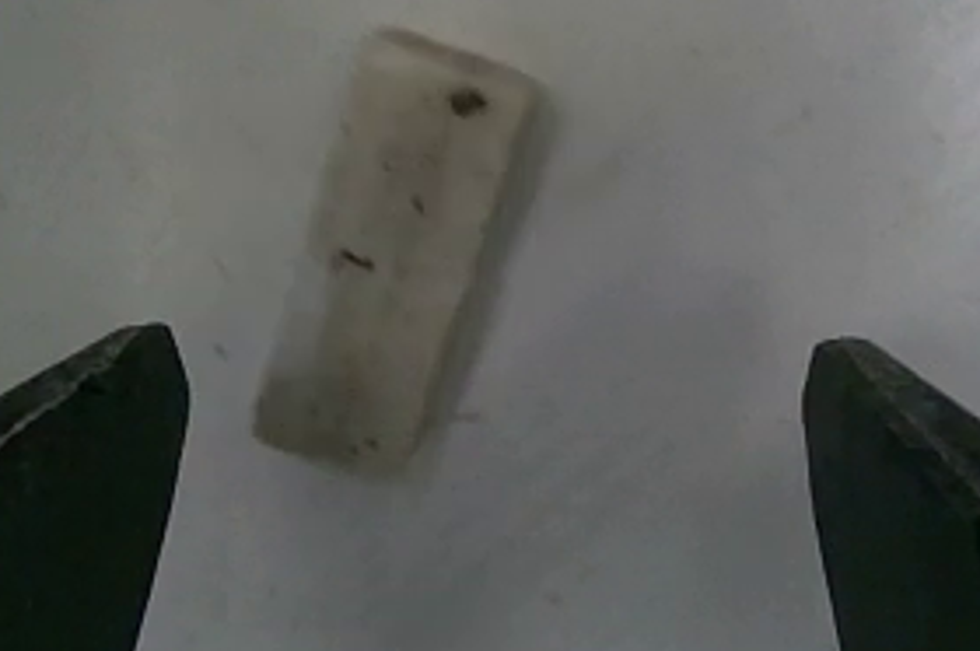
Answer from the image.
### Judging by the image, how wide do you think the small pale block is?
2.1 centimeters

